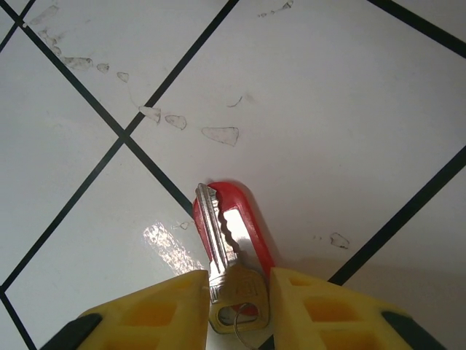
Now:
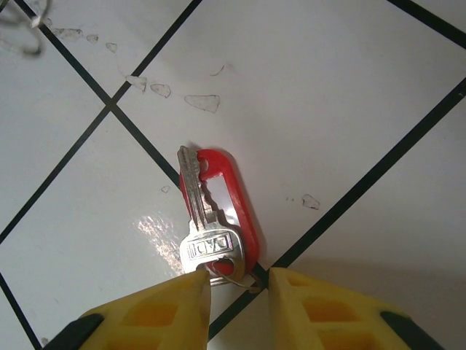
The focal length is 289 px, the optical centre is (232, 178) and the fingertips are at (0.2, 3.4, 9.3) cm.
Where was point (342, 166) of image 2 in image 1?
[373, 203]
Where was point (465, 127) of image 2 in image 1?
out of view
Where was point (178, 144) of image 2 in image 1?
[196, 180]
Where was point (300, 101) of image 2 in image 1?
[324, 134]
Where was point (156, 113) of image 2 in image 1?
[172, 145]
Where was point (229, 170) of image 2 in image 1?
[245, 203]
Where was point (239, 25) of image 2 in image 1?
[258, 54]
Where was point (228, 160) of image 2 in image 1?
[244, 192]
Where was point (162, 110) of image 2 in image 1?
[178, 142]
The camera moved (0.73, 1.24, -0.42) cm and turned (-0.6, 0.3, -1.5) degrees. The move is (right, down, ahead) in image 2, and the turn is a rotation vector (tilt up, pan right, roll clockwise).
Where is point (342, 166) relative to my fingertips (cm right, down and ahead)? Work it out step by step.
Same point in image 1: (373, 203)
Lens distortion: small
Corrected for the turn = (373, 203) rotated by (0.6, -0.3, 1.5) degrees = (370, 204)
Parallax in y = 204 - 166 = 38 px
Pixels from centre = 204 - 178 = 26 px
Depth = (focal length * move down - pixels from centre * move ahead) / parallax = (289 * 1.24 - 26 * (-0.42)) / 38 = (358.36 - (-10.92)) / 38 = 369.28 / 38 = 9.7 cm
Right of the camera = (x - centre x) * depth / focal length = (342 - 232) * 9.7 / 289 = 3.7 cm
Down from the camera = (y - centre y) * depth / focal length = (166 - 178) * 9.7 / 289 = -0.4 cm
From the fingertips = (right, down, depth) - fingertips = (3.7, -0.4, 9.7) - (0.2, 3.4, 9.3) = (3.5, -3.8, 0.4) cm
Between the fingers? no
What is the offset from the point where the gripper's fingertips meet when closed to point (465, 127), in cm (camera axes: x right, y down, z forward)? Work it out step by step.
Same point in image 1: out of view, so can't triangulate
Depth by eye: about 8.8 cm
Right of the camera = (x - centre x) * depth / focal length = (465 - 232) * 8.8 / 289 = 7.1 cm
Down from the camera = (y - centre y) * depth / focal length = (127 - 178) * 8.8 / 289 = -1.6 cm
From the fingertips = (right, down, depth) - fingertips = (7.1, -1.6, 8.8) - (0.2, 3.4, 9.3) = (6.9, -5.0, -0.5) cm
Between the fingers? no
